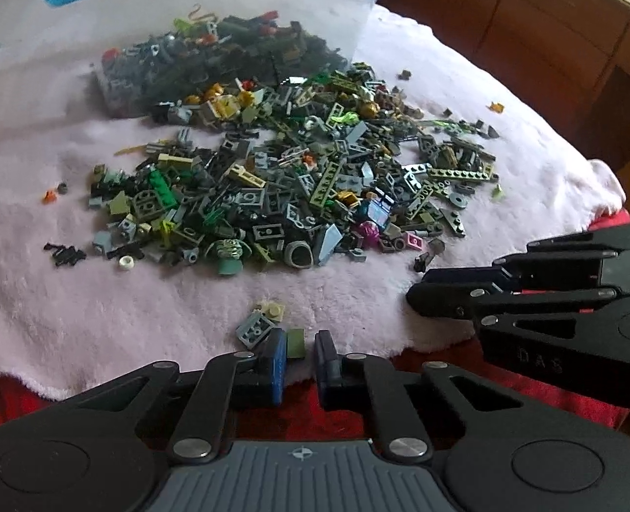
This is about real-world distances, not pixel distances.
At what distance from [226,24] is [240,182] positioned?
136 mm

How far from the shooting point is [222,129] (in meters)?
0.254

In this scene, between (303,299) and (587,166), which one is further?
(587,166)

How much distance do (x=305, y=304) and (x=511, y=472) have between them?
140 mm

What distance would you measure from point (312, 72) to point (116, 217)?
0.762 feet

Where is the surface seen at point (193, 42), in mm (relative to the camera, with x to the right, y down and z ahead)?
(-91, -163, 235)

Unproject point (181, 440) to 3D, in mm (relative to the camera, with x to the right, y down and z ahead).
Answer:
(-25, 35, 60)

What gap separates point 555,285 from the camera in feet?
0.540

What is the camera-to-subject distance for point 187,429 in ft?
0.210

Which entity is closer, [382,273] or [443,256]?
[382,273]

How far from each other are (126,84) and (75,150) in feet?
0.215

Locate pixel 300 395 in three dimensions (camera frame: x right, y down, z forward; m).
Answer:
(-0.006, 0.062, 0.155)

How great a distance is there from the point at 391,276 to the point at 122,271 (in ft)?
0.481

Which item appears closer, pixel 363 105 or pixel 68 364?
pixel 68 364

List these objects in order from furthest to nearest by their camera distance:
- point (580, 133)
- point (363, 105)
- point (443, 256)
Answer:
point (580, 133)
point (363, 105)
point (443, 256)

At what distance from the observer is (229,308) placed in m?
0.173

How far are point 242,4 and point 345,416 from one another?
281 mm

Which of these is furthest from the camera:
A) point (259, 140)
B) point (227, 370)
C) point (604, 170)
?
point (604, 170)

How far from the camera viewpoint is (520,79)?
1.094 meters

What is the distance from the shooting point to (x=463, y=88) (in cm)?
42.1

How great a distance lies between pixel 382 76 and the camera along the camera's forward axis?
0.386m

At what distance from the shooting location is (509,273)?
0.178 metres

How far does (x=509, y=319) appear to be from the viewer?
134 mm
